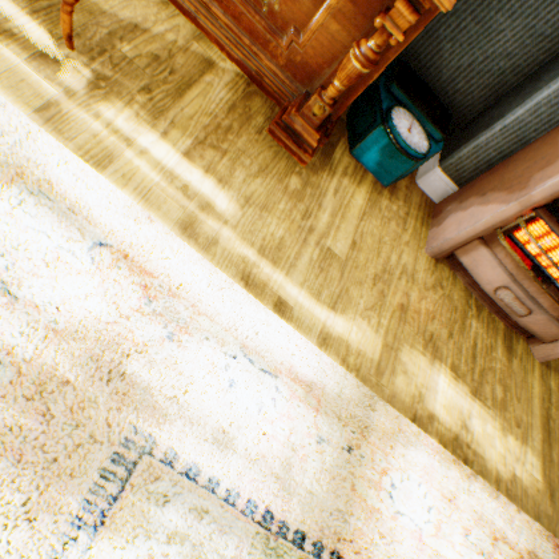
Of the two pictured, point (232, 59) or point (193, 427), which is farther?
point (232, 59)

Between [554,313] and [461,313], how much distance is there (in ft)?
1.89

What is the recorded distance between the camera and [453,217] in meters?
2.76

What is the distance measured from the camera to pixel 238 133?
2154 millimetres

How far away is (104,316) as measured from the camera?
50.9 inches

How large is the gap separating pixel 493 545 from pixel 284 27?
2646 millimetres

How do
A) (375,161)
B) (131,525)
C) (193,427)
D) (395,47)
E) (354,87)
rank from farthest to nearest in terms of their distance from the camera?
1. (375,161)
2. (354,87)
3. (395,47)
4. (193,427)
5. (131,525)

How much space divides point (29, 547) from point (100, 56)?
182 centimetres

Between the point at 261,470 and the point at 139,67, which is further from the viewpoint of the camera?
the point at 139,67

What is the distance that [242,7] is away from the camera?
87.3 inches

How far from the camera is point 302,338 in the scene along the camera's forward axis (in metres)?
1.78

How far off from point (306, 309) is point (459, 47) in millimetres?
1939

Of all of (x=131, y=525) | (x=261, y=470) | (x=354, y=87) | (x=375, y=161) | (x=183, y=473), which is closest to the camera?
(x=131, y=525)

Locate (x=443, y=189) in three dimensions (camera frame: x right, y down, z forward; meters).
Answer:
(1.06, -0.56, 3.02)

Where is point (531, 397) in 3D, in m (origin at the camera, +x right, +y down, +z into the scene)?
(1.58, 0.77, 2.80)

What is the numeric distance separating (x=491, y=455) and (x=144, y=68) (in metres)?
2.56

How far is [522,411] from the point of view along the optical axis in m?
2.66

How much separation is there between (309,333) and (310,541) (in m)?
0.82

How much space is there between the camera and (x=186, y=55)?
2169 millimetres

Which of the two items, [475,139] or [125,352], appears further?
[475,139]

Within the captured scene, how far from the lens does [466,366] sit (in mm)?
2497

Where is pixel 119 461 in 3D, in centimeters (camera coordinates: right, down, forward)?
(-47, 53, 114)

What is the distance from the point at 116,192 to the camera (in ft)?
5.06
